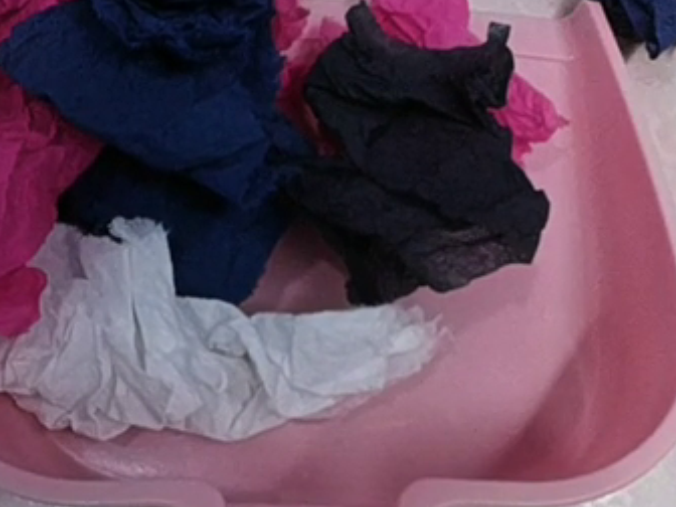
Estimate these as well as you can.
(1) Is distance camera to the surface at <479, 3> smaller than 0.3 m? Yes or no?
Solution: yes
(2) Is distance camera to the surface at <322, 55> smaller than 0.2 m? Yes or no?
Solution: yes
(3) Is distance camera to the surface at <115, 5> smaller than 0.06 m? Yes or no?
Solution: no
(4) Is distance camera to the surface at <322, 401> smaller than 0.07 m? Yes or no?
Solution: no
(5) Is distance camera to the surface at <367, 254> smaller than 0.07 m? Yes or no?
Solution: no
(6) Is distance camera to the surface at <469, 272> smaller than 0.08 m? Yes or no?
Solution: no
